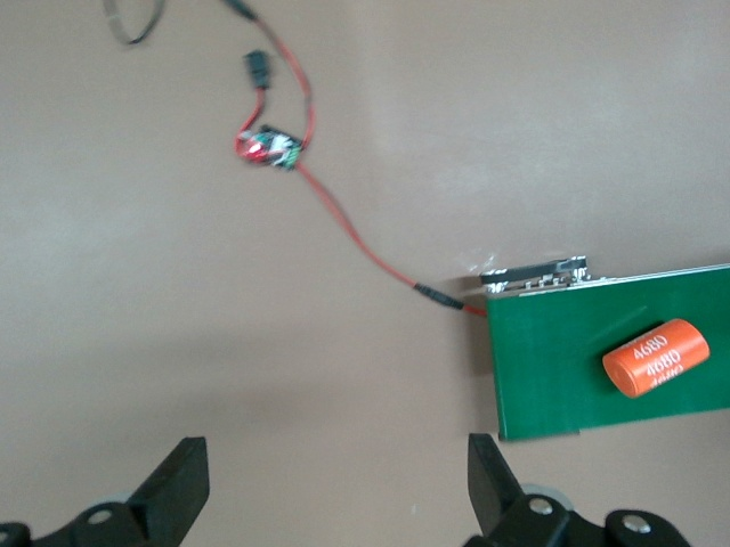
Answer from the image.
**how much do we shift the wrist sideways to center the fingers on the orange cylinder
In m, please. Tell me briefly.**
Estimate: 0.282 metres right.

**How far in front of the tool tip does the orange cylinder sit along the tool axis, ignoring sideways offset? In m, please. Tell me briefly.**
Estimated 0.251 metres.

